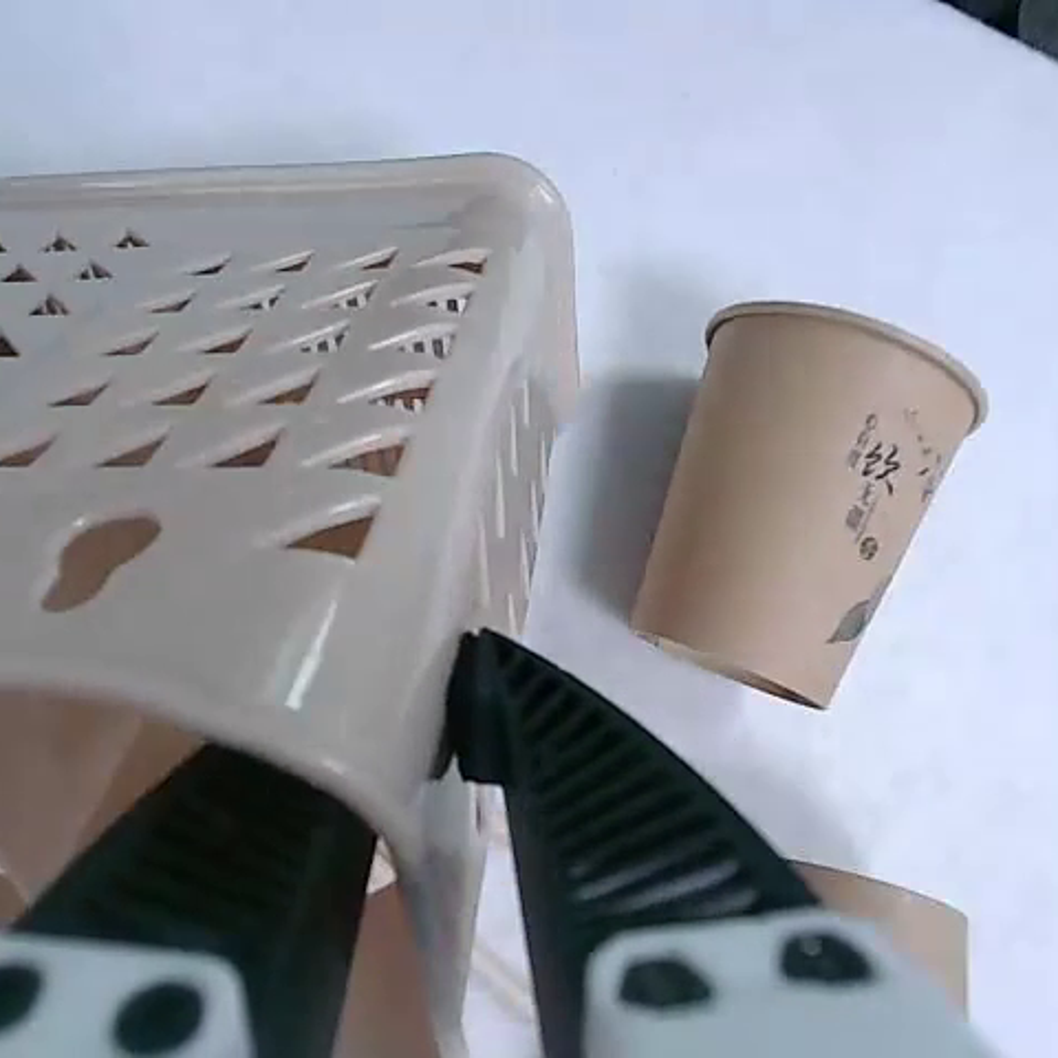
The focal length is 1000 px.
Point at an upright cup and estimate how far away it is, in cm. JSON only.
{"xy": [810, 505], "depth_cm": 23.9}
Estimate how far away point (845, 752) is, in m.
0.283
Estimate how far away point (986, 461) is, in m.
0.312
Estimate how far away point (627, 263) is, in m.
0.314
